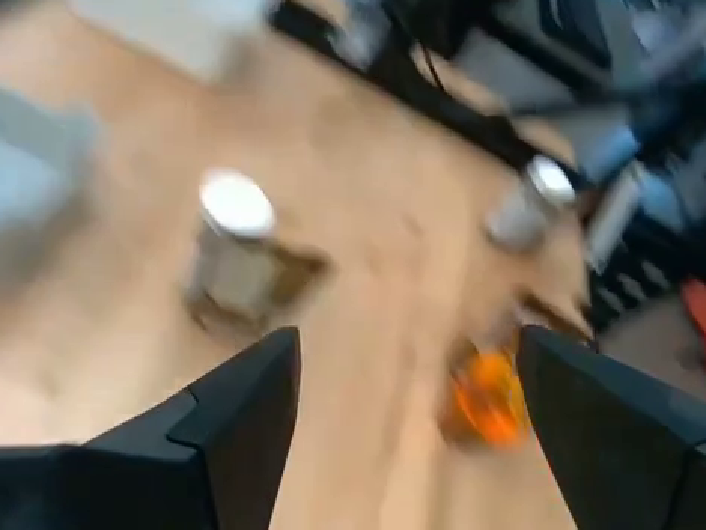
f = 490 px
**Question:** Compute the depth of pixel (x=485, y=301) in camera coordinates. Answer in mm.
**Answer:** About 539 mm.

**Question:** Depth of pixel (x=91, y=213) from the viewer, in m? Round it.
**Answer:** That's 0.40 m.

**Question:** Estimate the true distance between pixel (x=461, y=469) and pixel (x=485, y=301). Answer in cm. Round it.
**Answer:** 19 cm

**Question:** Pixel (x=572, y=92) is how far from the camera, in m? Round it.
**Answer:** 0.94 m from the camera.

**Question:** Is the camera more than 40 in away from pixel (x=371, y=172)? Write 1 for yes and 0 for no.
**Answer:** 0

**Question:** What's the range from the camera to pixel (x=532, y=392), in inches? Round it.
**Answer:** 4 in.

